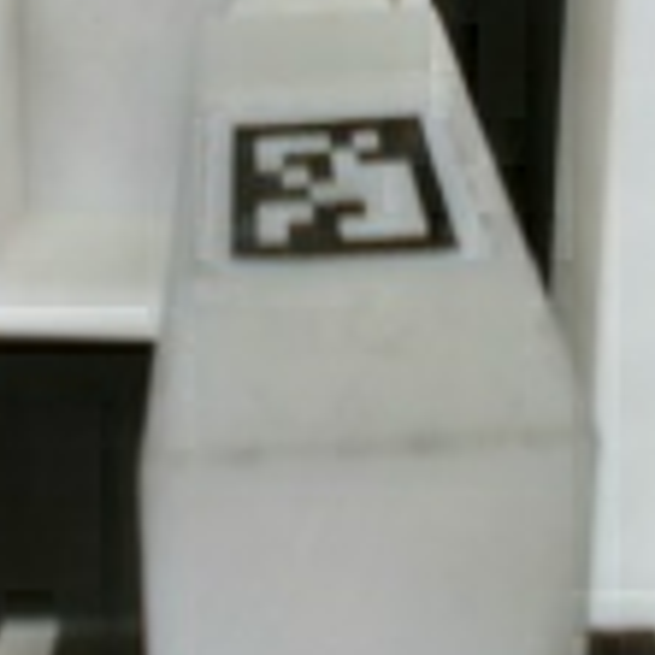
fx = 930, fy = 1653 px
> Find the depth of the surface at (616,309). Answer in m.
0.136 m
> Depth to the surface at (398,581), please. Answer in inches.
2.5 in
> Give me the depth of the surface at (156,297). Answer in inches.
5.6 in
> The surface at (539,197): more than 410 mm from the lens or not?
no
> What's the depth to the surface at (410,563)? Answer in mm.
63 mm
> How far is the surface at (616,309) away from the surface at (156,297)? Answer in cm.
6.8 cm
